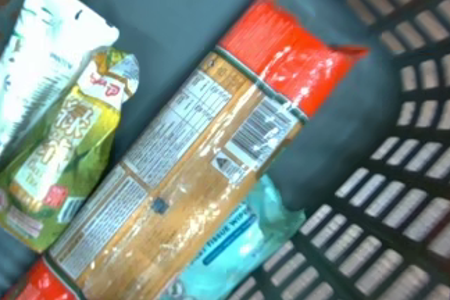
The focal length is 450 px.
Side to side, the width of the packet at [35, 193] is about 52 mm.
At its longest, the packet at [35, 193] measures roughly 137 mm.
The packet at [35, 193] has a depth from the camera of 281 mm.
